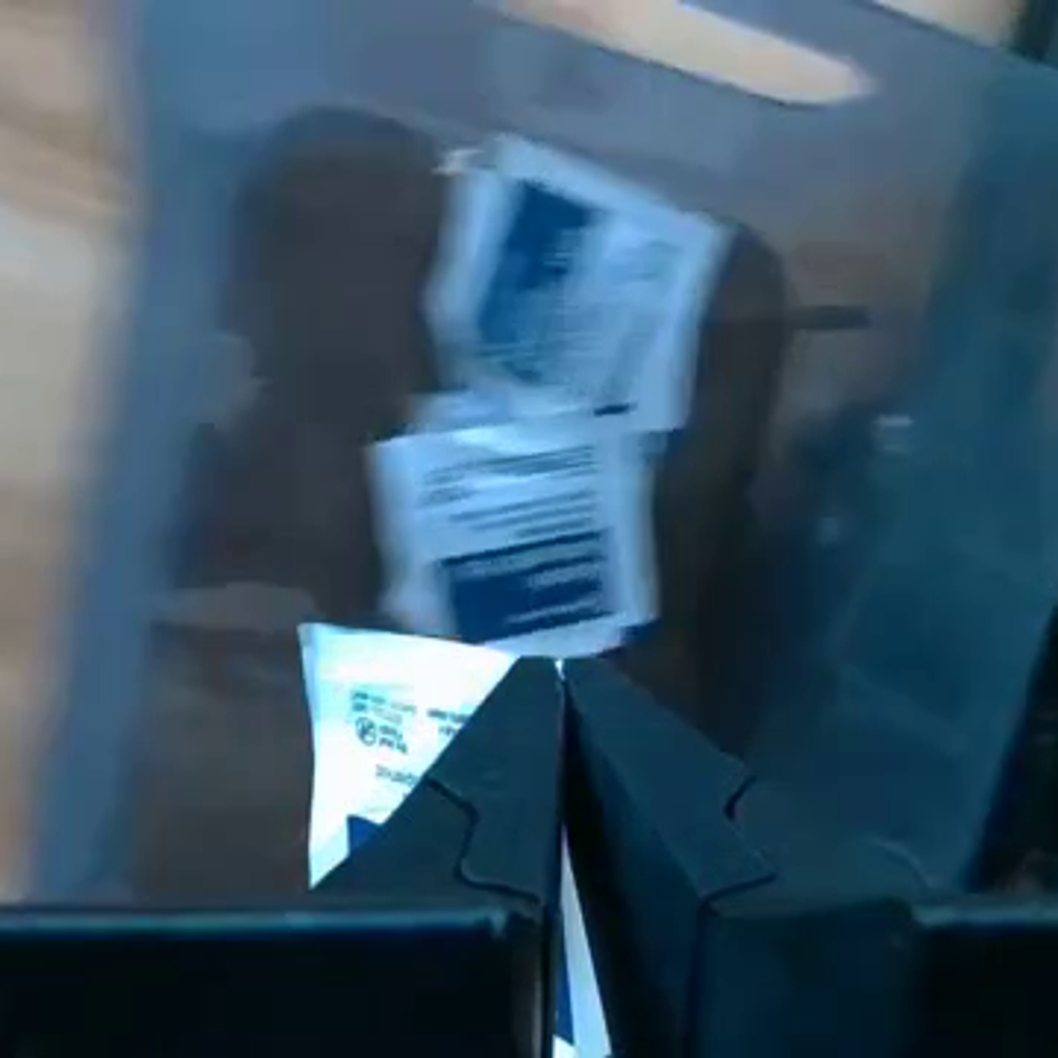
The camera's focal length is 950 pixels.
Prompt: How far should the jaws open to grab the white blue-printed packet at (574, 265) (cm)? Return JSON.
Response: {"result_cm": 5.7}

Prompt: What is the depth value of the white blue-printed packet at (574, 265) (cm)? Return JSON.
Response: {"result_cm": 19.6}

